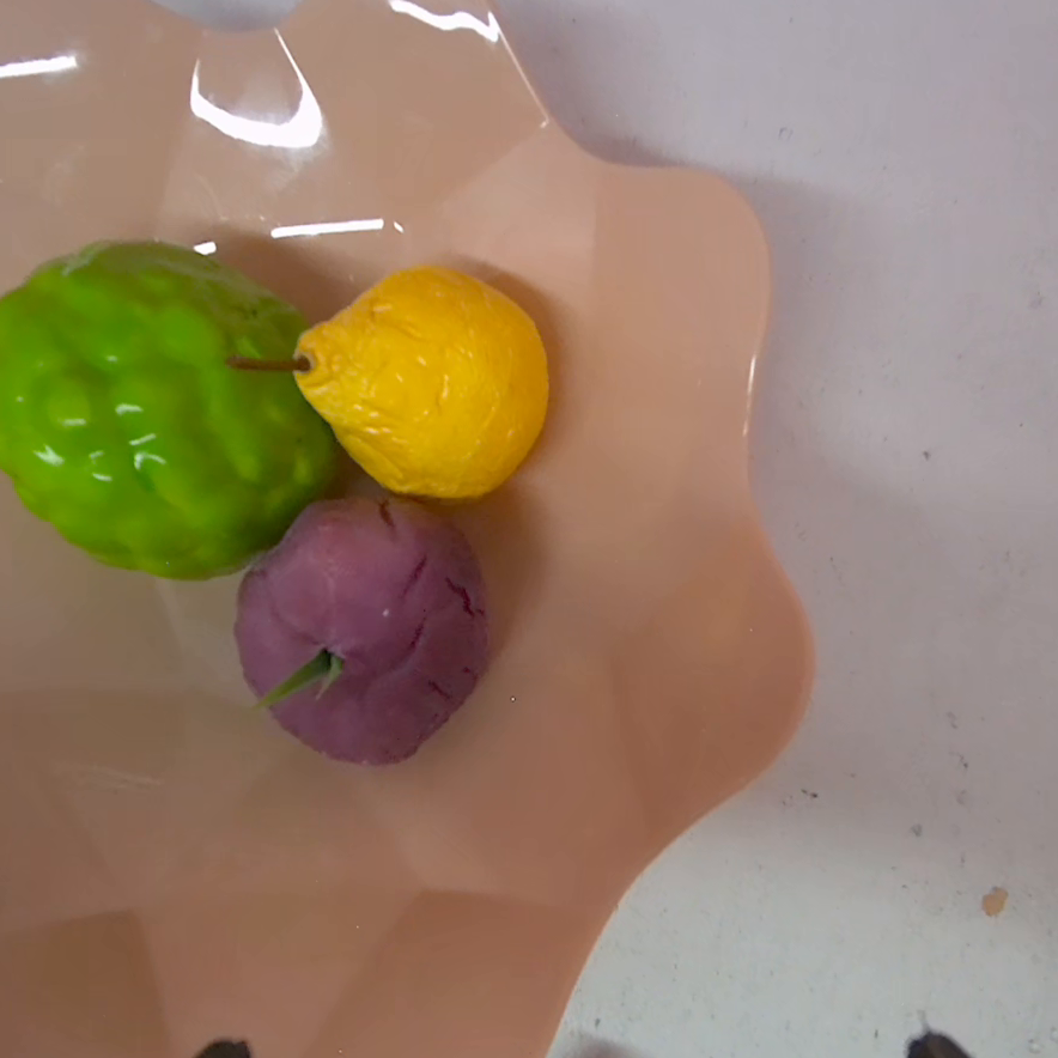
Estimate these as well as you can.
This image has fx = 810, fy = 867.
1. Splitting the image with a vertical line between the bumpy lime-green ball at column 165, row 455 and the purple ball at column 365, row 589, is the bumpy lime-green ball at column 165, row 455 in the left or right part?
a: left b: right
a
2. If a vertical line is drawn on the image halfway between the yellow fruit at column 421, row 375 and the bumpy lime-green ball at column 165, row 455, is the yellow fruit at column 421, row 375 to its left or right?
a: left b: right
b
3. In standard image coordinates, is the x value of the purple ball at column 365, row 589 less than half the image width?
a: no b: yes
b
